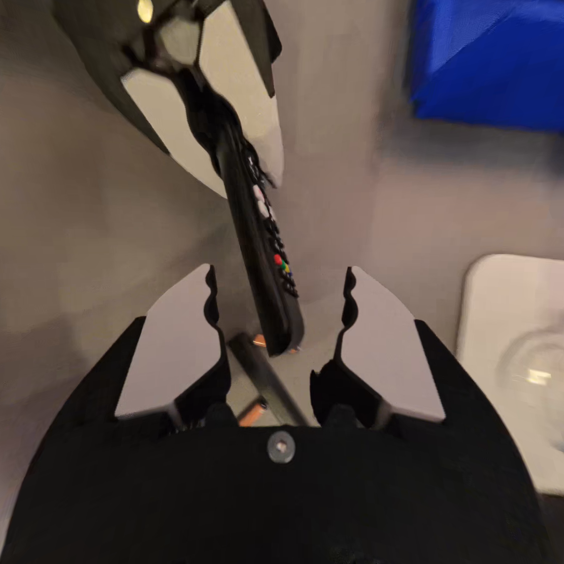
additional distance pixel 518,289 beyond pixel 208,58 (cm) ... 10.9
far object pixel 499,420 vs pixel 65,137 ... pixel 65,137
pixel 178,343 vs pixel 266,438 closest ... pixel 266,438
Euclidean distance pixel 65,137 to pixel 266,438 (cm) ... 30.5
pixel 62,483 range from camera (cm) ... 4.7
